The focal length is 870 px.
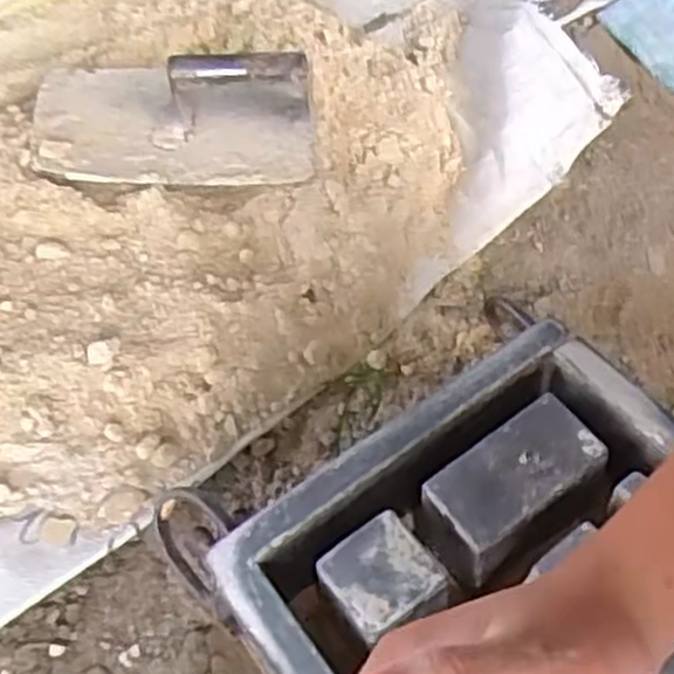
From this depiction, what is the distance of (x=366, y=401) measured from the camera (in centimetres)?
63.4

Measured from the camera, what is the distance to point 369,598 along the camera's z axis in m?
0.43

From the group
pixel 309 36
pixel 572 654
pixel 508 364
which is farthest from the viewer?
pixel 309 36

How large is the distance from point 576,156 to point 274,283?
1.012ft

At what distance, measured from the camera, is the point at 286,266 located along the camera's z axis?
676mm

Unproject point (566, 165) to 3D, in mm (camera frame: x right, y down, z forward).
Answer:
(207, -154, 758)

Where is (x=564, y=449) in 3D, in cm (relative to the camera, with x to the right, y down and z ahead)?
(12.4, 6.1, 46.6)

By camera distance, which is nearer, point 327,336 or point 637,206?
point 327,336

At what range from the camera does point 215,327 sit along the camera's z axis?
2.064ft

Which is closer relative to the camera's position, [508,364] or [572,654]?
[572,654]

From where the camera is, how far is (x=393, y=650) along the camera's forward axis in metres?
0.29

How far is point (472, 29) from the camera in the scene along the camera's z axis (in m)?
0.84

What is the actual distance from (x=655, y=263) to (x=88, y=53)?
1.769ft

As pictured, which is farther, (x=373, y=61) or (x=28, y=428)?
(x=373, y=61)

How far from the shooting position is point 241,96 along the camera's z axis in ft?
2.42

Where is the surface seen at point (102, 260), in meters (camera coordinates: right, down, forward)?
(-0.174, -0.059, 0.683)

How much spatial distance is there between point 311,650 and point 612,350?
0.35 m

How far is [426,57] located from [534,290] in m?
0.29

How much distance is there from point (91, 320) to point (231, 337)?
100 mm

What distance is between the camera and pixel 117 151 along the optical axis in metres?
0.72

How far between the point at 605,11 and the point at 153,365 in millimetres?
599

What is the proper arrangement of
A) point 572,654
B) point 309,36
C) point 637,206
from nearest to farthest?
point 572,654 < point 637,206 < point 309,36

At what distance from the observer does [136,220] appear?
2.259 ft
